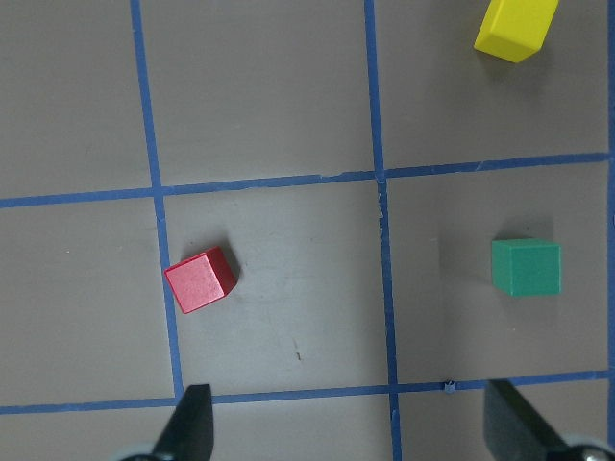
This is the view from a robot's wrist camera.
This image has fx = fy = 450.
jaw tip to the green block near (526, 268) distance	331 millimeters
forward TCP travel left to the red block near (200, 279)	278 millimeters
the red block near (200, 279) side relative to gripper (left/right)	left
